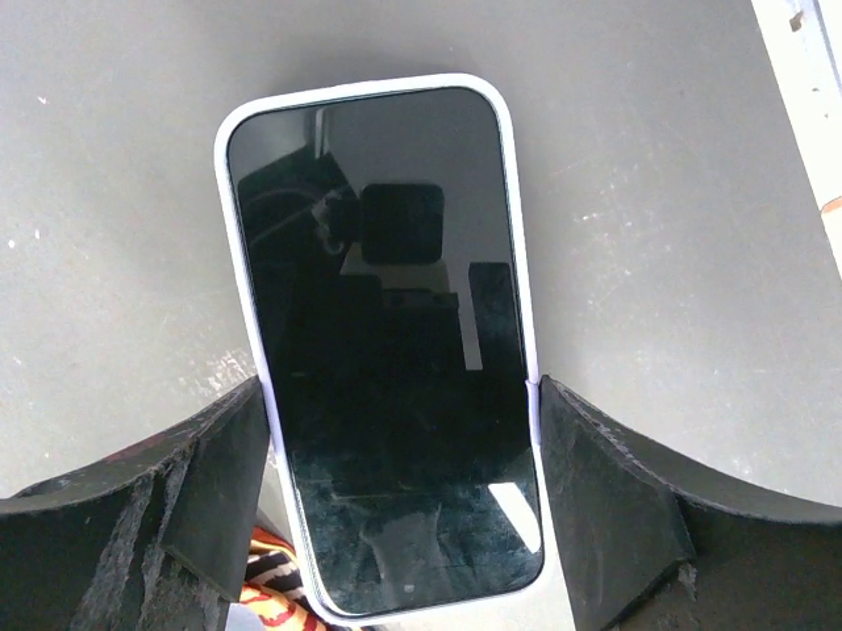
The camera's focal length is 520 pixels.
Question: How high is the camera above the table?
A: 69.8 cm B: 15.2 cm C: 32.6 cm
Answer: B

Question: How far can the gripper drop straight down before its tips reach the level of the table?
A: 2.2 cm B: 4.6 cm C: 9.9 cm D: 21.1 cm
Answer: A

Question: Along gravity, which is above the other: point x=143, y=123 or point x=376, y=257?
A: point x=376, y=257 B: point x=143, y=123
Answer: A

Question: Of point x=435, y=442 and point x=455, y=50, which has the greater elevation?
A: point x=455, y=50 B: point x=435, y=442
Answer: B

